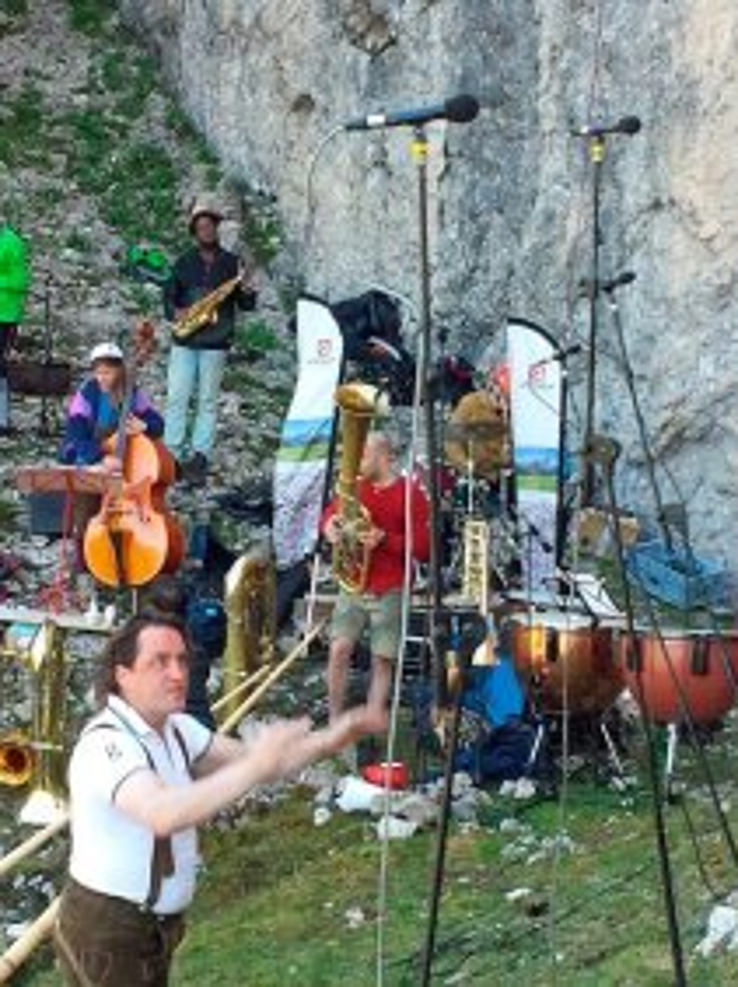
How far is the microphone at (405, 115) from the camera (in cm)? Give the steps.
Edge pixels: (345, 122), (480, 111)
True span parallel to the image plane ≈ 34.6 cm
Span in the image = √((480 − 345)² + (122 − 111)²) = 135 px
Focal length ≈ 2230 px
Depth = focal length × true span / span in the image = 2230 × 34.6 / 135 = 571.5 cm
